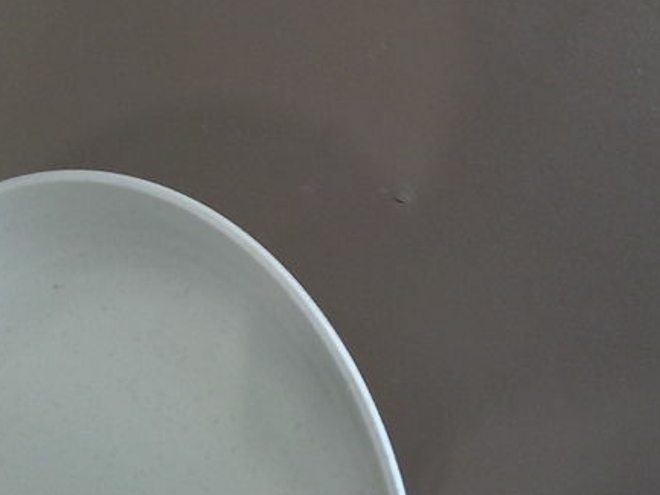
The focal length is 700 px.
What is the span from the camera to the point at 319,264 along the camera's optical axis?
24.5 cm

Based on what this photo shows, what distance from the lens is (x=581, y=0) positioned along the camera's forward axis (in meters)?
0.22

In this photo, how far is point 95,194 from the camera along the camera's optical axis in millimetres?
191

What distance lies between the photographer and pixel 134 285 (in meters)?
0.19

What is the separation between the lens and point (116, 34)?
27.7 centimetres

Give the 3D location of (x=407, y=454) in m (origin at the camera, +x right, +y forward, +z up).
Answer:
(0.025, 0.232, -0.067)

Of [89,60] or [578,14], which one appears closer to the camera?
[578,14]

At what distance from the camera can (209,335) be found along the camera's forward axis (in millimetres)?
189

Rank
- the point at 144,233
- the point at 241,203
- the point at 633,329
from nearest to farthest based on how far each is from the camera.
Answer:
the point at 144,233 → the point at 633,329 → the point at 241,203

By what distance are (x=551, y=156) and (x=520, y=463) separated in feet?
0.32

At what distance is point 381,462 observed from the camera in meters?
0.18

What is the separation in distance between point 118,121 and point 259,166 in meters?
0.06

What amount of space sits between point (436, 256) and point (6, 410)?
0.452 feet

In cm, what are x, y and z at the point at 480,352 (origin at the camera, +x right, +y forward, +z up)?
(4.8, 22.7, -3.4)

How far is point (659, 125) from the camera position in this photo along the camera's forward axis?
0.706 ft

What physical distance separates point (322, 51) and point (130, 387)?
5.22 inches

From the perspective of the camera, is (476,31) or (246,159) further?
(246,159)

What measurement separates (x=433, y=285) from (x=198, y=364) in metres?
0.08

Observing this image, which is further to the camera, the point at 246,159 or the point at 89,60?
the point at 89,60

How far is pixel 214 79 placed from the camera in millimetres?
263

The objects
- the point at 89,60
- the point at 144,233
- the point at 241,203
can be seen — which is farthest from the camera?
the point at 89,60

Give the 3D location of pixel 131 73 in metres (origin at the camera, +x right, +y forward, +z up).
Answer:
(-0.077, 0.274, 0.068)
